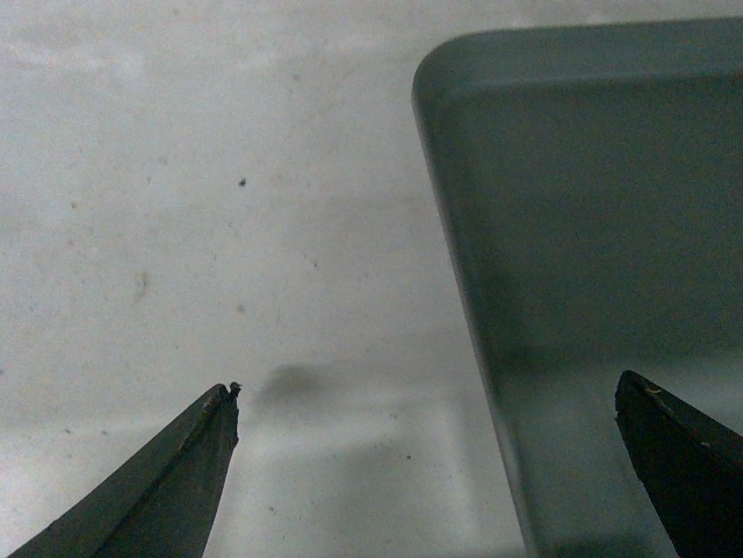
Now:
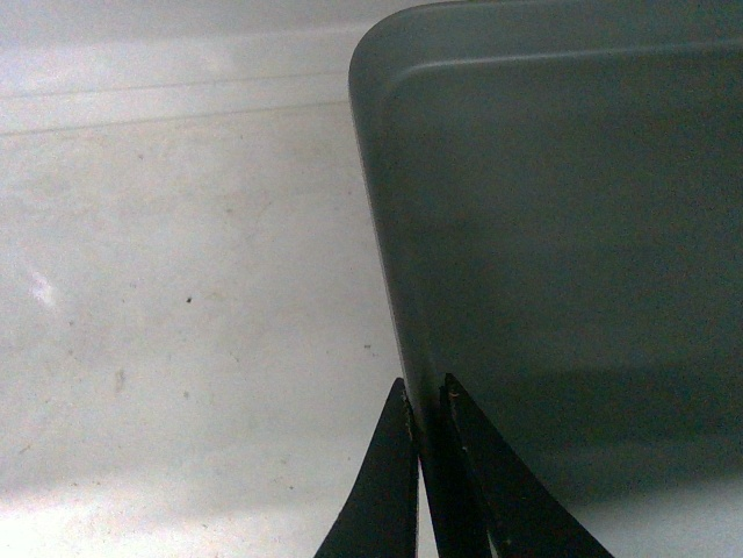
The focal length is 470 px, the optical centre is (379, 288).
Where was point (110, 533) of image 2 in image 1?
hidden
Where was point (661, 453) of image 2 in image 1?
out of view
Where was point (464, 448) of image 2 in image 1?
on the gripper
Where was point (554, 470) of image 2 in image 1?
moved
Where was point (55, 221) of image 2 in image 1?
[56, 79]
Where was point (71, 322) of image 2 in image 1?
[73, 204]
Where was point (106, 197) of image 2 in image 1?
[127, 54]
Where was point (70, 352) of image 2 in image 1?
[69, 243]
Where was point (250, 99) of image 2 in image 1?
out of view
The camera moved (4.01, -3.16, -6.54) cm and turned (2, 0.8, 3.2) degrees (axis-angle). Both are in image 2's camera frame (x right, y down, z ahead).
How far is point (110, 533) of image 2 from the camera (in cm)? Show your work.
In image 1: hidden, so can't triangulate
Estimated depth ≈ 16.5 cm
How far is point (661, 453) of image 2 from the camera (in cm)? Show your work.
In image 1: out of view, so can't triangulate
Estimated depth ≈ 9.8 cm
